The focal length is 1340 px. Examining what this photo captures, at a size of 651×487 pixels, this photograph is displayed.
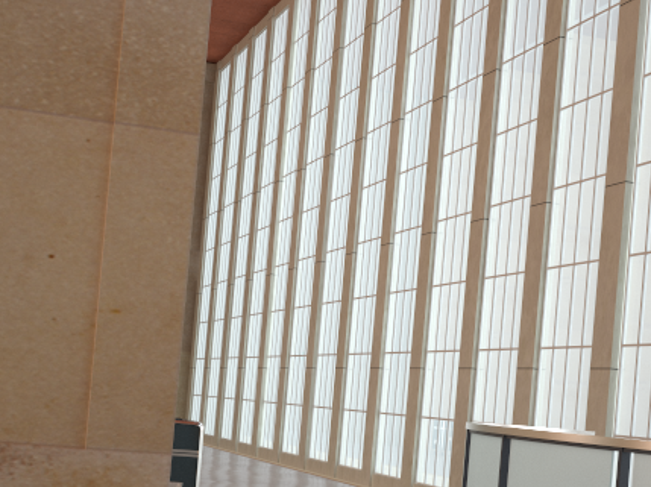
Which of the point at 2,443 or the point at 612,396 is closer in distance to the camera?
the point at 2,443

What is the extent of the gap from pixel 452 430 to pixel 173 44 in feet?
79.2

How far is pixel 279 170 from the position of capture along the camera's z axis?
50590 millimetres

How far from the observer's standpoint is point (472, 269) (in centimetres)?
3162

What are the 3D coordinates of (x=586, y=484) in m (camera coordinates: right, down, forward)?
(2.46, 2.27, 12.45)

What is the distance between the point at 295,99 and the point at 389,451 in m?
18.1

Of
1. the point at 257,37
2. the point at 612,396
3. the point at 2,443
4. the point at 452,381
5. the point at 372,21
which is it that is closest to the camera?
the point at 2,443

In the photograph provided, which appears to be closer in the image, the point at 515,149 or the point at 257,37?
the point at 515,149

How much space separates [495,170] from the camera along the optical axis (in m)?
31.4

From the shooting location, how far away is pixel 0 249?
8421 mm

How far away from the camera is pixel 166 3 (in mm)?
8836

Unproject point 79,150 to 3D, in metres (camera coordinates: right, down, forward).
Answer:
(-1.54, -0.57, 8.62)

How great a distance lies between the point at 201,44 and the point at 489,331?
22.4 m

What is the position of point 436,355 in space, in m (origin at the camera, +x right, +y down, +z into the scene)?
(2.78, 2.82, 33.55)

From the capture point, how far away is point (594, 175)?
26.6 meters

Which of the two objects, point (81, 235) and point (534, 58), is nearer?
point (81, 235)

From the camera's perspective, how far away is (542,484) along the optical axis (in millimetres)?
13217

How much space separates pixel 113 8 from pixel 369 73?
32927 millimetres

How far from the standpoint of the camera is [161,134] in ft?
28.7

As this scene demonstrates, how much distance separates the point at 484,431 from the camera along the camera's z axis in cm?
1500

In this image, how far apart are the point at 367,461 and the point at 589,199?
13.2m

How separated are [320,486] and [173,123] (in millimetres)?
21671

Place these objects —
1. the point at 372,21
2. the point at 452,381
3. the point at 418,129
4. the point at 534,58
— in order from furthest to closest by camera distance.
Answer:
the point at 372,21 → the point at 418,129 → the point at 452,381 → the point at 534,58
